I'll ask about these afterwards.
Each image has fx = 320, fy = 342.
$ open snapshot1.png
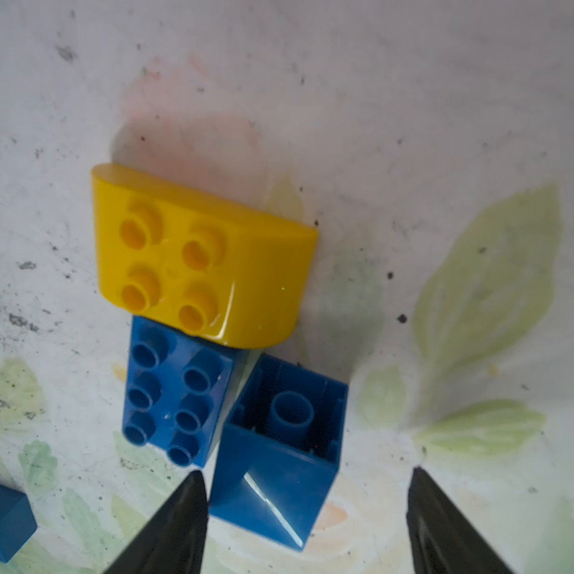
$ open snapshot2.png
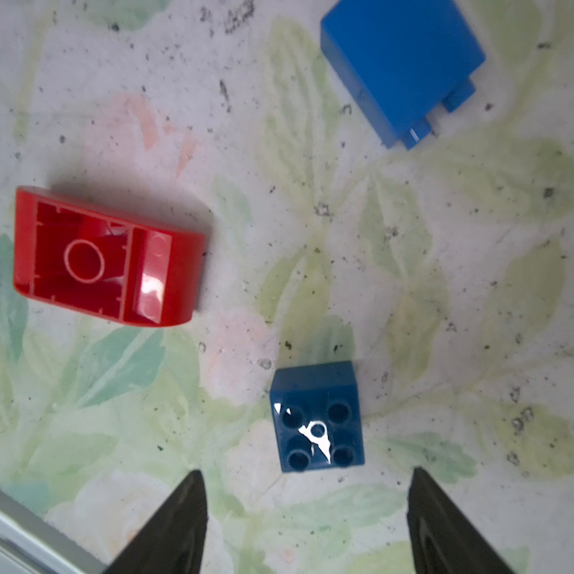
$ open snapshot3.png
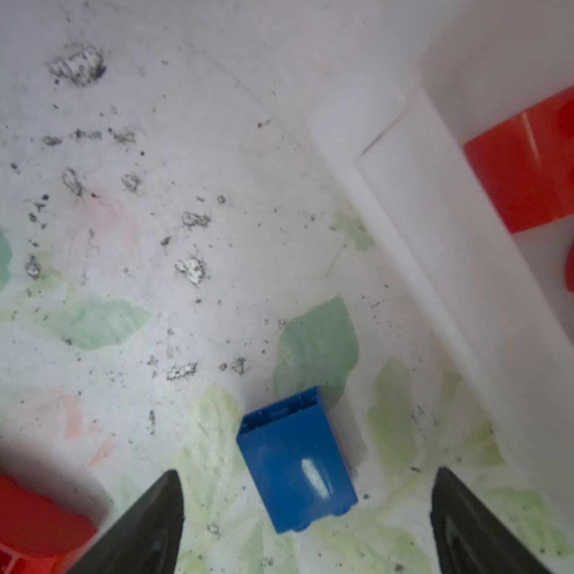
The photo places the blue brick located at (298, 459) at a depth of 11.7 cm.
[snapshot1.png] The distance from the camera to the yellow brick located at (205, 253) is 7.8 cm.
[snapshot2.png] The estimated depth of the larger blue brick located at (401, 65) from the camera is 9.4 cm.
